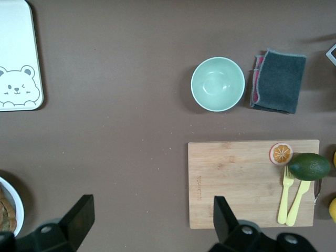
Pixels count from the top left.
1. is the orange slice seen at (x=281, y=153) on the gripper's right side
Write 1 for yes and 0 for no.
1
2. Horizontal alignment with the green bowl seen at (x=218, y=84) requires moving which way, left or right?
right
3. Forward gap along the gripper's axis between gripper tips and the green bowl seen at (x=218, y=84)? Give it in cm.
34.1cm
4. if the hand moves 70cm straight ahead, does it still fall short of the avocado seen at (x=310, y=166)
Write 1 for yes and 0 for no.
0
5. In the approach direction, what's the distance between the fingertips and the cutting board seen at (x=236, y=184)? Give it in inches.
13.7in
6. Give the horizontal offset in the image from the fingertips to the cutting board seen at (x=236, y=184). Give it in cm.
right 18.9cm
